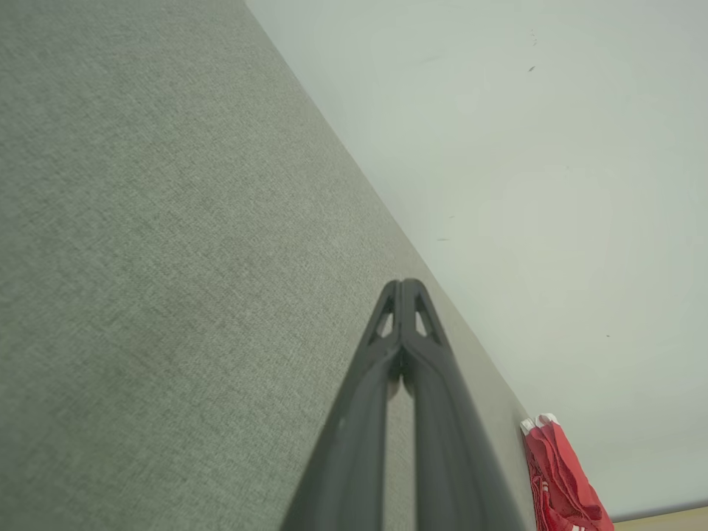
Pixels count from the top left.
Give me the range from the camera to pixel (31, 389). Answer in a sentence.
The estimated depth of pixel (31, 389) from the camera is 13.3 centimetres.
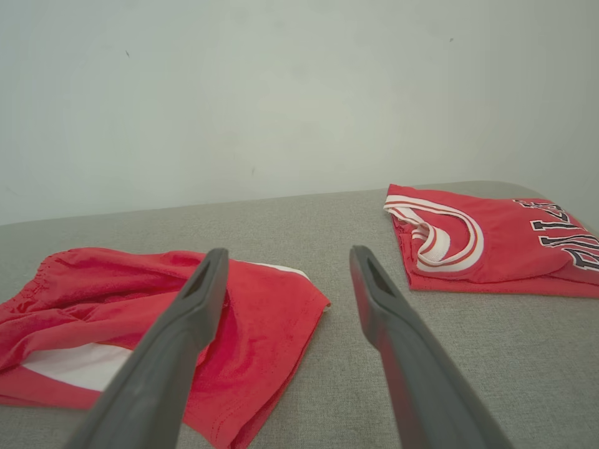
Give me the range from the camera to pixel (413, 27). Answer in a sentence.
The estimated depth of pixel (413, 27) from the camera is 53.5 centimetres.
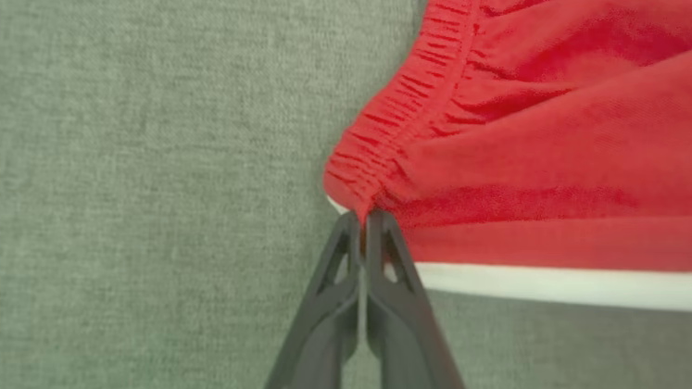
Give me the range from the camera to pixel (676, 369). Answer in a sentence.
The estimated depth of pixel (676, 369) from the camera is 13.6 centimetres.
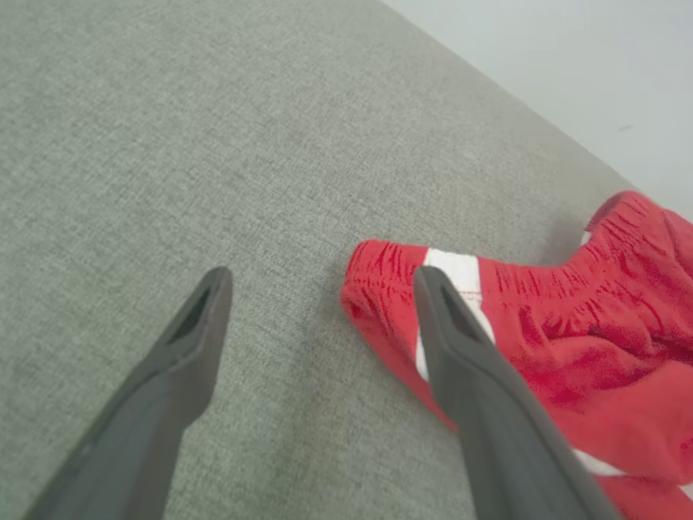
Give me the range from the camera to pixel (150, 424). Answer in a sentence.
The estimated depth of pixel (150, 424) from the camera is 6.7 centimetres.
